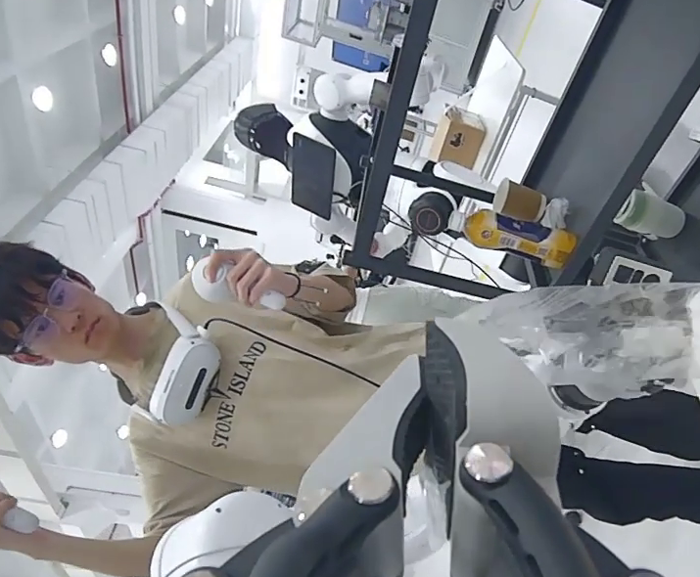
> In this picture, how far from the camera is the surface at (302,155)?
149.5 cm
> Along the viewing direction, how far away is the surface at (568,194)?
75.9 cm
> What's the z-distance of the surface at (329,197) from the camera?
150.7 cm
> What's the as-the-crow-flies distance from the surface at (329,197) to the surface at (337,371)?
77.5 cm
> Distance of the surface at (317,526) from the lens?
7.6 cm
